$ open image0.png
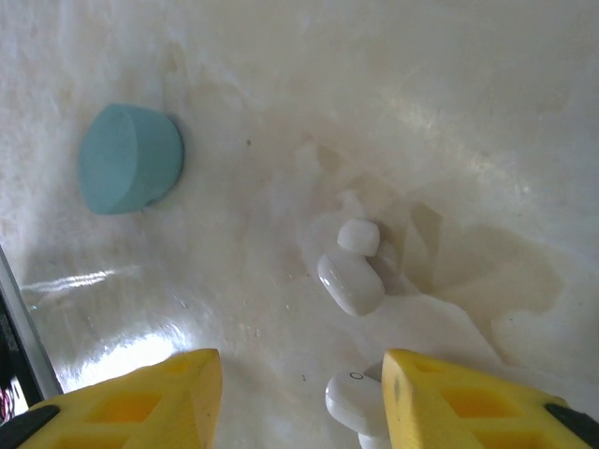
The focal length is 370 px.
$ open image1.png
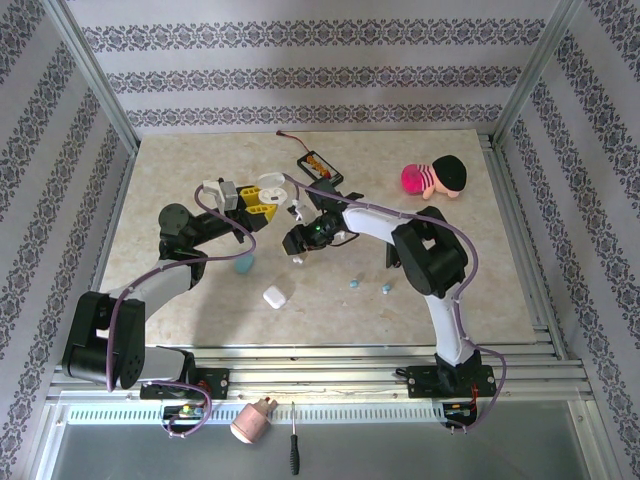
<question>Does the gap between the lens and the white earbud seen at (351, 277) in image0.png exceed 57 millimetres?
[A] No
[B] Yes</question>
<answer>[B] Yes</answer>
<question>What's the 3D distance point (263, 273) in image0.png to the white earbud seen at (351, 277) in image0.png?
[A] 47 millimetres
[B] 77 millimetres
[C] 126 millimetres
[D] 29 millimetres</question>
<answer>[A] 47 millimetres</answer>
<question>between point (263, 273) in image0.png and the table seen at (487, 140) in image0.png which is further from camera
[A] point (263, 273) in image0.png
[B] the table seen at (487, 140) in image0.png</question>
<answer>[A] point (263, 273) in image0.png</answer>
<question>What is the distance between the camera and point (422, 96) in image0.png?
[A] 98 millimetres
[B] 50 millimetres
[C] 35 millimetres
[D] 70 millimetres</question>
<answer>[A] 98 millimetres</answer>
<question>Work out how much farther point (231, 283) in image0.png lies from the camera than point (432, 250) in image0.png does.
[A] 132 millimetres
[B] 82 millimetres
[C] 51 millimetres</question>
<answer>[C] 51 millimetres</answer>
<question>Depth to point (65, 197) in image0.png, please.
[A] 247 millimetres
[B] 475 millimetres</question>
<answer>[A] 247 millimetres</answer>
